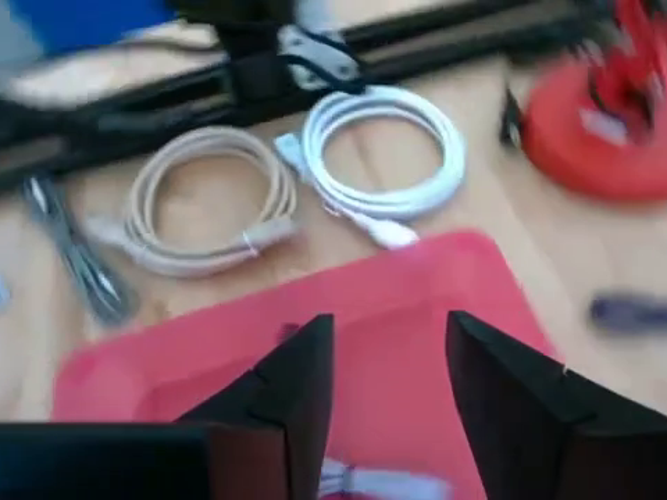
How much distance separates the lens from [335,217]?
1.139ft

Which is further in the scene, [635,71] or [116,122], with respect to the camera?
[116,122]

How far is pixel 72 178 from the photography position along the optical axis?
39.2cm

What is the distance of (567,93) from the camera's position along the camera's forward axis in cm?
35.4

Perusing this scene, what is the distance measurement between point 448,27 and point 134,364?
402 millimetres

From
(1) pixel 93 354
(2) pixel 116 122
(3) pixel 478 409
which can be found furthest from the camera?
(2) pixel 116 122

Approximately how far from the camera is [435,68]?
414 mm

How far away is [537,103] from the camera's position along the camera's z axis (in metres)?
0.355

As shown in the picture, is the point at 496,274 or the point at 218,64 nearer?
the point at 496,274

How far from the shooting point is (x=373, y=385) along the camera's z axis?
0.280 metres

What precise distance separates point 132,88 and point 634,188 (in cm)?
42.8

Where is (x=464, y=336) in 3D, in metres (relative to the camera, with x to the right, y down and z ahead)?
(0.026, 0.017, 0.088)

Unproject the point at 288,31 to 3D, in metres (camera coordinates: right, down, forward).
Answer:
(-0.039, -0.189, 0.386)

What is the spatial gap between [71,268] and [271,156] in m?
0.174

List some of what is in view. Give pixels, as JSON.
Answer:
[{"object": "coiled white cable", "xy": [384, 146]}]

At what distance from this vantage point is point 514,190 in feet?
1.129

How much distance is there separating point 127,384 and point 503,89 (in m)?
0.380

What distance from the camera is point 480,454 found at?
0.084m
